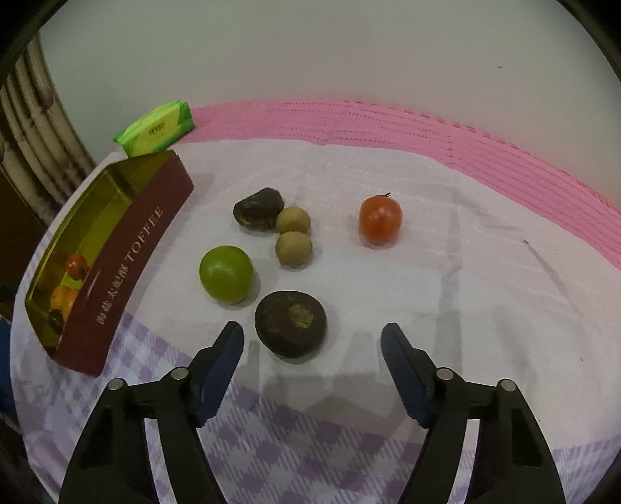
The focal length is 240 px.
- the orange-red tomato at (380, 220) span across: 3.1 cm
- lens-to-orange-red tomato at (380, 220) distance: 15.5 cm
